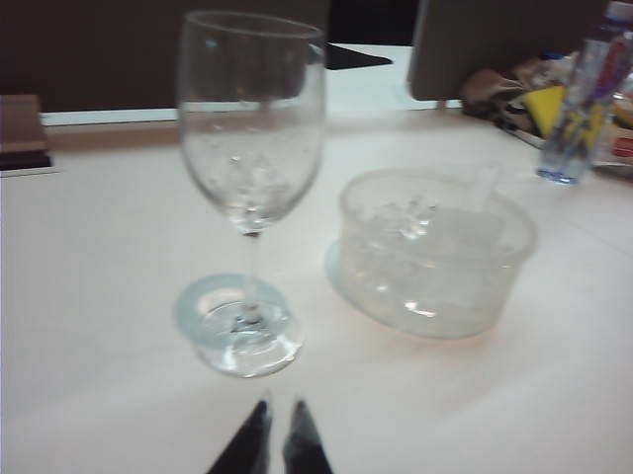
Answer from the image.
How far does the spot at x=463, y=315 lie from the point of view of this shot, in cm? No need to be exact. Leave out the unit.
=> 33
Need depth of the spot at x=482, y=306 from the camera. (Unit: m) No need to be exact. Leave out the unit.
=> 0.33
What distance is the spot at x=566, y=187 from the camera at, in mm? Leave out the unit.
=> 633
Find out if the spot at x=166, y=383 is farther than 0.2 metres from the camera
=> Yes.
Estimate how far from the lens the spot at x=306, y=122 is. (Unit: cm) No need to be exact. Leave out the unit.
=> 22
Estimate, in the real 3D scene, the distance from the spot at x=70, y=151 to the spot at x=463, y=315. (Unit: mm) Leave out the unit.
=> 479
